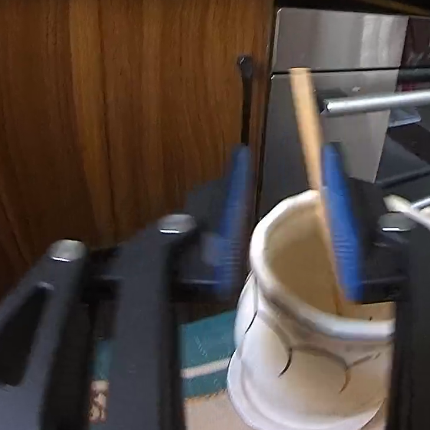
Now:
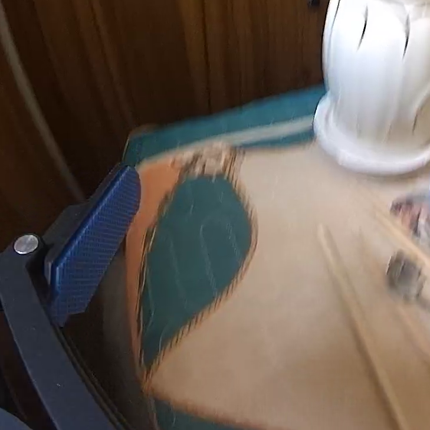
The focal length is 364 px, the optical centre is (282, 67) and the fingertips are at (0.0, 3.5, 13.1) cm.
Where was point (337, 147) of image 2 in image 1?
[255, 417]
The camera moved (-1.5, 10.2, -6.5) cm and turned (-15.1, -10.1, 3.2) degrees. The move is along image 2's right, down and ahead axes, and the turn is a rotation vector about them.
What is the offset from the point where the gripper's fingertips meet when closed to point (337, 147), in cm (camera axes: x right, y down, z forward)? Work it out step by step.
Match in image 1: (255, 417)
Lens distortion: too large to triangulate
Depth by eye ≈ 24.7 cm
Right of the camera = (x - centre x) · depth / focal length = (337 - 282) · 24.7 / 364 = 3.7 cm
Down from the camera = (y - centre y) · depth / focal length = (147 - 67) · 24.7 / 364 = 5.4 cm
Offset = (right, down, depth) - fingertips = (3.7, 5.4, 24.7) - (0.0, 3.5, 13.1) = (3.7, 1.9, 11.6) cm
If I closed now, would that point be between the fingertips? no
